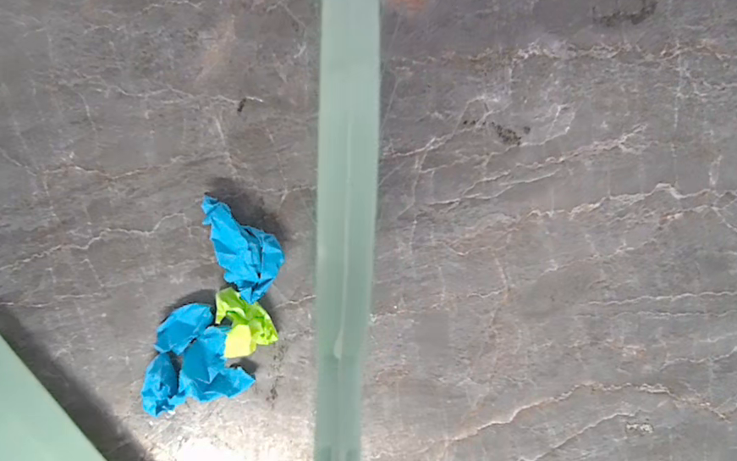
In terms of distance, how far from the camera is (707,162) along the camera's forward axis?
252 mm

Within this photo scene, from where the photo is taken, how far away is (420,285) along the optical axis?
245 millimetres

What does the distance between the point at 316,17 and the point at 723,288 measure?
0.204 meters

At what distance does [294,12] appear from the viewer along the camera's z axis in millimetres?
228

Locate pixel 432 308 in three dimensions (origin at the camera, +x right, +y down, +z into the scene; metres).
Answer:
(0.027, 0.032, 0.246)

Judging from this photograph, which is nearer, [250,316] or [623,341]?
[250,316]

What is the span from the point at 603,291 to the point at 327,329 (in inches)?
7.48

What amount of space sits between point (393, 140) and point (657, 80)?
0.358 feet

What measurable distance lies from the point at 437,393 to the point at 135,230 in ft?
0.475

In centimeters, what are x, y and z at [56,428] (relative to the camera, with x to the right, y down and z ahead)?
(-13.2, 7.8, 22.5)

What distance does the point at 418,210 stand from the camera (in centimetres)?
24.1

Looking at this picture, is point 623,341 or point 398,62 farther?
point 623,341

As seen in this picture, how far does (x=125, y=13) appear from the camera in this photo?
0.221m

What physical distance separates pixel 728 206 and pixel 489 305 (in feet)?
0.355

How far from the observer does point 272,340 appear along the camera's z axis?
0.774ft

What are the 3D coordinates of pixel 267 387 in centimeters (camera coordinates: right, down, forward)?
(-4.4, 6.5, 24.2)

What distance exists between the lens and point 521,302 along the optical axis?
250 mm

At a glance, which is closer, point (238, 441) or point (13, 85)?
point (13, 85)

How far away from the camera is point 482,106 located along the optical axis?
239 mm

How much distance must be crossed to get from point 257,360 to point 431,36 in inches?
5.66

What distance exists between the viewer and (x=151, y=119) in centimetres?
22.6
